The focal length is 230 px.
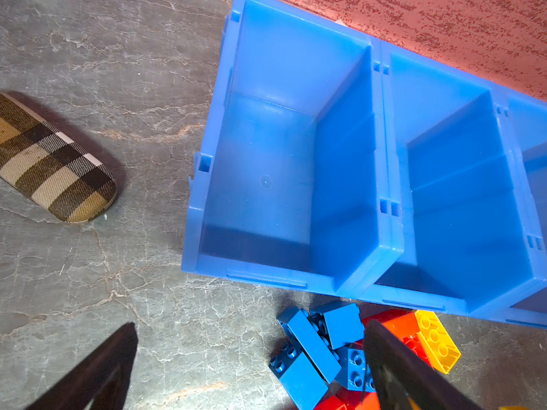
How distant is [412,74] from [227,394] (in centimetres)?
36.8

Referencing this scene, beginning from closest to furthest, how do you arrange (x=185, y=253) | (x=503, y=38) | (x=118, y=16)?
(x=185, y=253) < (x=118, y=16) < (x=503, y=38)

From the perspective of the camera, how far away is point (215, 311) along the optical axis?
0.765 ft

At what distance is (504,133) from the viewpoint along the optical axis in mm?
266

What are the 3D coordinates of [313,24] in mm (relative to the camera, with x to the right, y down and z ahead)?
(38, -164, 227)

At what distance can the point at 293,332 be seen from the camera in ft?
0.731

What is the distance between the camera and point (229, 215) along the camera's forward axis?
25.9cm

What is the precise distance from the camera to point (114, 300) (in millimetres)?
206

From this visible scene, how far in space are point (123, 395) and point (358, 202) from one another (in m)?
0.197

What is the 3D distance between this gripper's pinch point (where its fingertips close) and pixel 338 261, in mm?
147

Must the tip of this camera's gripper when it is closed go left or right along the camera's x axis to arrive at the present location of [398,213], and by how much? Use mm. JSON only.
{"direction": "right", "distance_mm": 108}

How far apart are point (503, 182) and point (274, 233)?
0.767ft

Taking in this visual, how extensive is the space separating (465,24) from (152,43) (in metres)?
0.524

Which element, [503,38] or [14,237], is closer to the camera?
[14,237]

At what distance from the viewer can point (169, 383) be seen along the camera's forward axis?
0.205m

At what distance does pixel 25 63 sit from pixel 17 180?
15.8 centimetres

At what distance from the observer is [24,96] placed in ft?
0.734

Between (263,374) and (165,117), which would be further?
(165,117)

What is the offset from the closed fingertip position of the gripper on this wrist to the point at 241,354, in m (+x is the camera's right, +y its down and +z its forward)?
(-0.024, 0.092, 0.136)

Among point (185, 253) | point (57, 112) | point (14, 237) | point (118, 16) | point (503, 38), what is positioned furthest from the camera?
point (503, 38)

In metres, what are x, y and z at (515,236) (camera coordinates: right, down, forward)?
(0.221, 0.027, 0.236)

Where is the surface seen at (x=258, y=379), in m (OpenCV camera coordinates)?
(-0.016, 0.163, 0.231)

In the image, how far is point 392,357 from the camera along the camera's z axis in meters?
0.081

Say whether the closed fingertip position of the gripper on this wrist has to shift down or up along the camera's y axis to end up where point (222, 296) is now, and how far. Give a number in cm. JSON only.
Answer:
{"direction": "down", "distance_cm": 4.1}

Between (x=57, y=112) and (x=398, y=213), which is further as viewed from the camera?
(x=57, y=112)

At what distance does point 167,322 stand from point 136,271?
5.6 centimetres

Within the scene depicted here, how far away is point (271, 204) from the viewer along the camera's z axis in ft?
0.917
